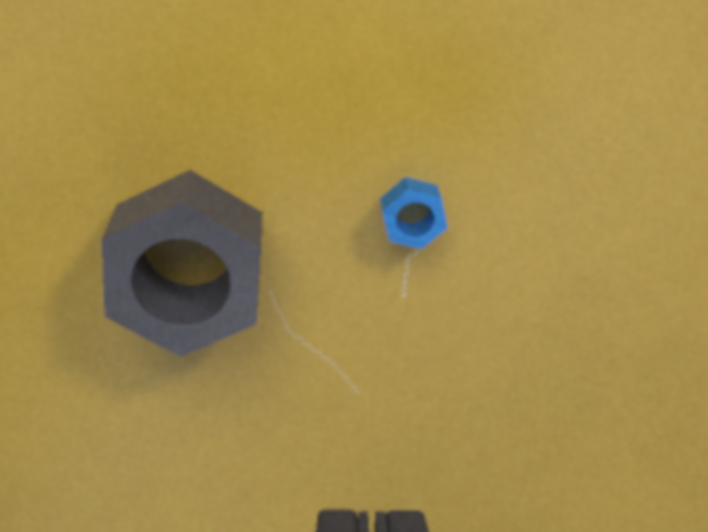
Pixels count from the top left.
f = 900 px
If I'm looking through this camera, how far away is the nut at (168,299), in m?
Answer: Approx. 0.196 meters
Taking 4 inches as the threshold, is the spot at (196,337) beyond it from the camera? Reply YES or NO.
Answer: YES
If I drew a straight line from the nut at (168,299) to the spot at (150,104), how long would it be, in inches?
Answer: Approx. 1.7 inches
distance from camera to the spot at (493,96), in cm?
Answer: Approx. 18.7 centimeters
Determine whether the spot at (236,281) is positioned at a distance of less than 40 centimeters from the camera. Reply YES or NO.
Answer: YES
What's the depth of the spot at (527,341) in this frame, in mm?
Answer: Approx. 217 millimeters
